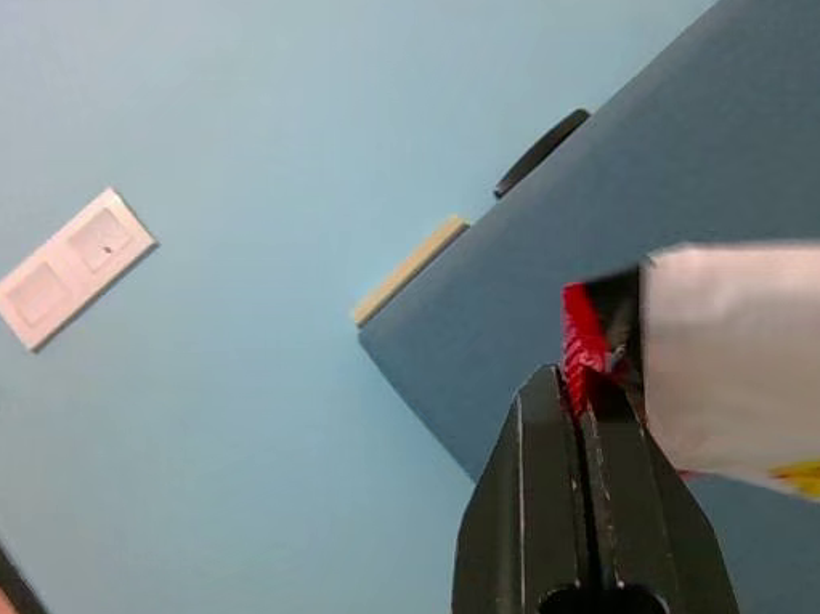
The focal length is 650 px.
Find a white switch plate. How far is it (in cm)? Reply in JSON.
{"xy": [76, 258], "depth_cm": 68.7}
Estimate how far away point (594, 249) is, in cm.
55.0
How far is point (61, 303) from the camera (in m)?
0.682
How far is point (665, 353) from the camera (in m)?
0.096
